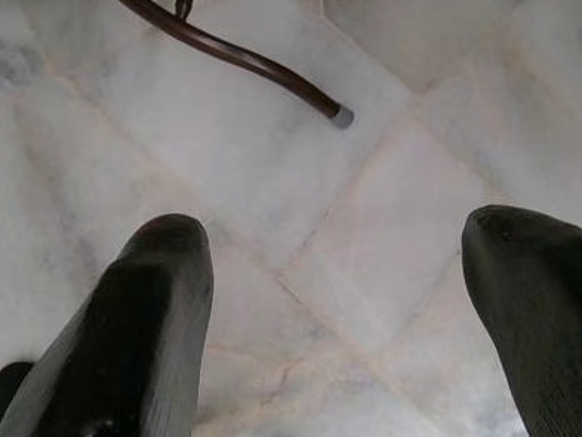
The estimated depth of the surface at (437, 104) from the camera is seventy-five centimetres.
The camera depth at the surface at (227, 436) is sixty-five centimetres.
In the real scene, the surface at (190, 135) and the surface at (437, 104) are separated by thirty-one centimetres, point to point.
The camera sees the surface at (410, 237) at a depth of seventy-one centimetres.
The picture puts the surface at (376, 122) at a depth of seventy-five centimetres.
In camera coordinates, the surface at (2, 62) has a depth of seventy-seven centimetres.
